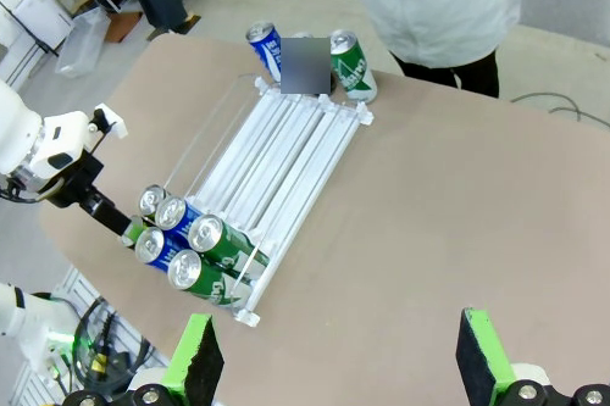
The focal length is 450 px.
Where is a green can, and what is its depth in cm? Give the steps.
Position in the image: (349, 61)
Edge pixels: (337, 73), (366, 60)
Size in pixels = √((366 - 337)² + (73 - 60)²) = 32 px
True size ≈ 5.0 cm
Depth = focal length × true size / size in pixels = 450 × 5.0 / 32 = 70.3 cm
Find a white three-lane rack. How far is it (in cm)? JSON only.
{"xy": [256, 167], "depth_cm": 73.7}
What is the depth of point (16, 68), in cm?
333.1
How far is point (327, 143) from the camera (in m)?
0.712
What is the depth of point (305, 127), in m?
0.741
